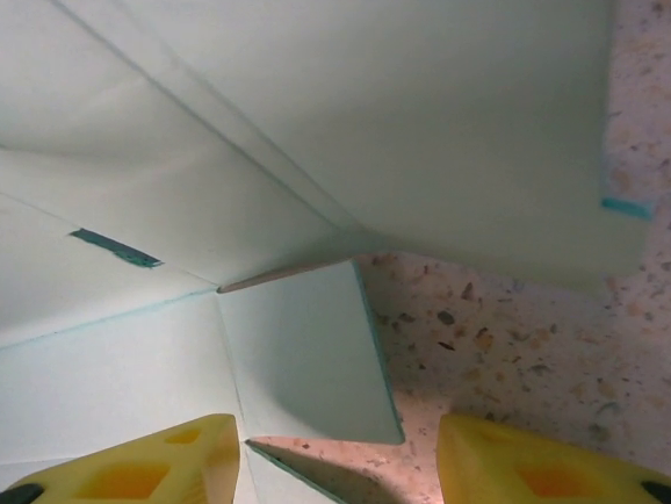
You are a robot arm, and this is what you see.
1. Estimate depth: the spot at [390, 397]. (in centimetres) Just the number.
9
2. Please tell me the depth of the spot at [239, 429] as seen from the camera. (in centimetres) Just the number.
10
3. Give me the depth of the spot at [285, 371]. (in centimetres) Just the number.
10
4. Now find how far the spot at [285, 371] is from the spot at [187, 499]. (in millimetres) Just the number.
37
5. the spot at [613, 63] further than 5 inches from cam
No
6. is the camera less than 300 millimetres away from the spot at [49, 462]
Yes
